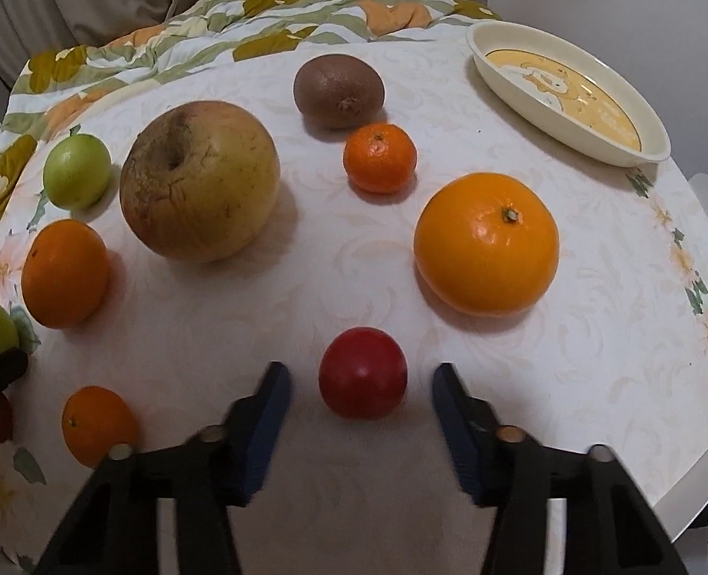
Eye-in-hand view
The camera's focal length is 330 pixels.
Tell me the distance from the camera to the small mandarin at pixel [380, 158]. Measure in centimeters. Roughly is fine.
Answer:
14
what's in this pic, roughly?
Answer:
A gripper reaches over a white patterned tabletop with assorted fruit, a small round red item between its fingers, and a cream dish near the edge.
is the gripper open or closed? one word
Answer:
Open
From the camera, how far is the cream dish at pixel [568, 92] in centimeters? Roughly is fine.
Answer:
21
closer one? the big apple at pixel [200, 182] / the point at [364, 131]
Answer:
big apple at pixel [200, 182]
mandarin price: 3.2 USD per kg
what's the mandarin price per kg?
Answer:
The mandarins are 3.2 USD per kg.
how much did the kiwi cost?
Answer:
Can't tell from the photo
